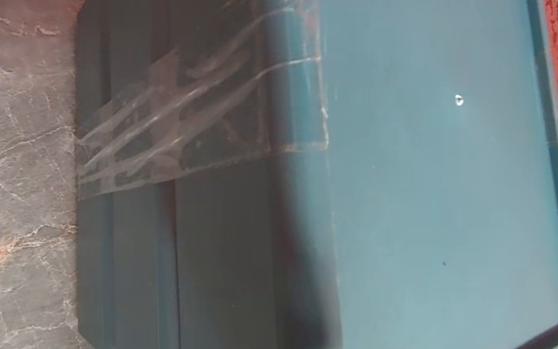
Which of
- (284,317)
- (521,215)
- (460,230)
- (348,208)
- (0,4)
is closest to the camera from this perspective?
(284,317)

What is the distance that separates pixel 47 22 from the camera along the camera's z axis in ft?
0.905

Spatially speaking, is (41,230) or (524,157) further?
(41,230)

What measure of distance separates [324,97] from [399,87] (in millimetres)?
47

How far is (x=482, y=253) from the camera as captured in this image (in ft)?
0.575

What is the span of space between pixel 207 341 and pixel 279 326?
38mm

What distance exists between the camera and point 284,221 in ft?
0.357

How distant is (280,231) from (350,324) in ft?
0.120

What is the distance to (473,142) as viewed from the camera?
0.589 feet

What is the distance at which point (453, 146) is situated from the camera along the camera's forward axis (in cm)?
17.0

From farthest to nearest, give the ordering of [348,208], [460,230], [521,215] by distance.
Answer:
1. [521,215]
2. [460,230]
3. [348,208]

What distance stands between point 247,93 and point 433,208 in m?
0.082

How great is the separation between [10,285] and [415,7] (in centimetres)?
26.8

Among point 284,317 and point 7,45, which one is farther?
point 7,45

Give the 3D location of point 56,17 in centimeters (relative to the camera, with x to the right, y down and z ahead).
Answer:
(-15.9, -10.4, 28.0)

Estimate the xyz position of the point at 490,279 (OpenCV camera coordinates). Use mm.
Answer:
(82, 38, 176)

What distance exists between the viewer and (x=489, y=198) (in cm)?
18.3

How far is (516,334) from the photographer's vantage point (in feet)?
0.605

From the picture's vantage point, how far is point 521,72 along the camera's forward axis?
0.699ft

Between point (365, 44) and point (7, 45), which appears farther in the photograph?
point (7, 45)

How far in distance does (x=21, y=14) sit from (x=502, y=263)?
12.18 inches

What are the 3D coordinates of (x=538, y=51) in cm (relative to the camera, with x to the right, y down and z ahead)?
(13.1, -6.0, 22.1)

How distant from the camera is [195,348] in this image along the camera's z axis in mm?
143
